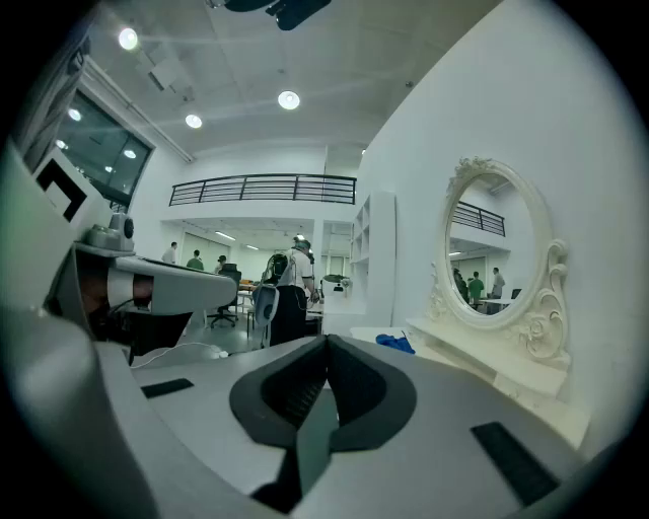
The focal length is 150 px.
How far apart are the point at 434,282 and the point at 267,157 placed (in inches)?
207.38

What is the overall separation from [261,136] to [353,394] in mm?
5801

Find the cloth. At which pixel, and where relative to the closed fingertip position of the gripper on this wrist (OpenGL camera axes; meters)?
(394, 344), offset (0.305, -0.315, -0.491)

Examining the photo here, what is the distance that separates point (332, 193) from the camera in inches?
157.01

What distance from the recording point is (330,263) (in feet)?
16.10

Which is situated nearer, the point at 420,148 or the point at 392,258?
the point at 420,148

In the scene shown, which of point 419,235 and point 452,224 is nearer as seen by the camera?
point 452,224

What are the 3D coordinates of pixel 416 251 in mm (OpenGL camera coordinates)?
(635, 65, -1008)

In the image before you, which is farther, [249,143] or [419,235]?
[249,143]

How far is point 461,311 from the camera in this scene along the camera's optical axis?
1.656 ft

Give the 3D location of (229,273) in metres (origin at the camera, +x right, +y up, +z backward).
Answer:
(-2.045, -0.257, -2.883)

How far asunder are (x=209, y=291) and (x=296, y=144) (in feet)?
17.83

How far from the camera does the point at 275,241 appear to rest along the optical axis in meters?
4.97

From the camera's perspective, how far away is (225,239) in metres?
5.01

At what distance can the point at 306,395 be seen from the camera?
7.7cm

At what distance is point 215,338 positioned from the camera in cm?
195.2

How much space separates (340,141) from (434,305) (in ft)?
16.58

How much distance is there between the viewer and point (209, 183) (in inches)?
151.24
